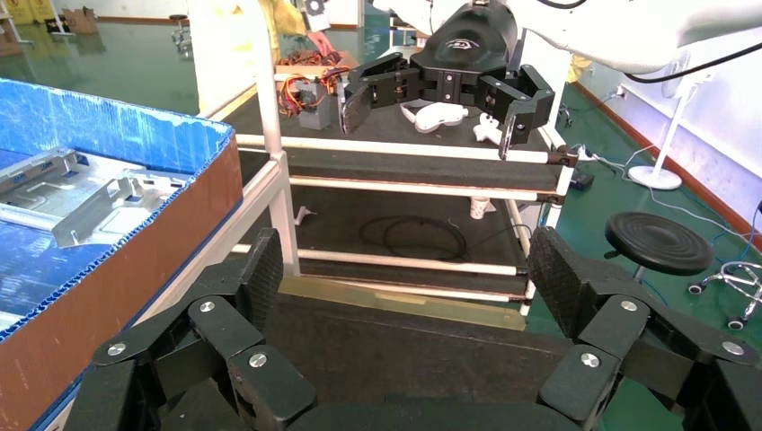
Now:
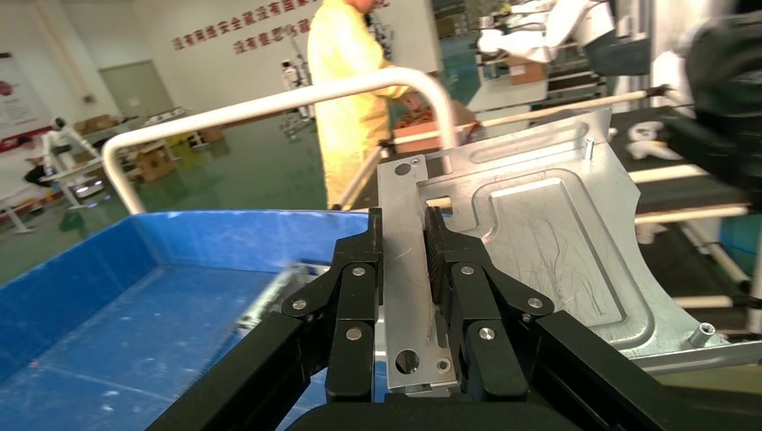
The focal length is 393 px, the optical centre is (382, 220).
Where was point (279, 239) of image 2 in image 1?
[50, 120]
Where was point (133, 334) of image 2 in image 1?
out of view
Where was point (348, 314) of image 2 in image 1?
on the gripper
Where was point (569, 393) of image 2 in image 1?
on the gripper
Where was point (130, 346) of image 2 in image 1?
out of view
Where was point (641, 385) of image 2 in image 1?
on the gripper
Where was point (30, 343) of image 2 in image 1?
out of view
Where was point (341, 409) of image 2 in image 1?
on the gripper
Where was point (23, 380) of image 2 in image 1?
out of view
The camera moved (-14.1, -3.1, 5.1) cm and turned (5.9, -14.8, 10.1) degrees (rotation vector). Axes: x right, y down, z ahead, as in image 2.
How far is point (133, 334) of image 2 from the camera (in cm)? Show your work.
In image 1: out of view, so can't triangulate
Depth by eye ≈ 45.0 cm
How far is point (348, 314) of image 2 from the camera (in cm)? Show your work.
In image 1: it moves with the camera, so can't triangulate
Depth by eye ≈ 10.2 cm
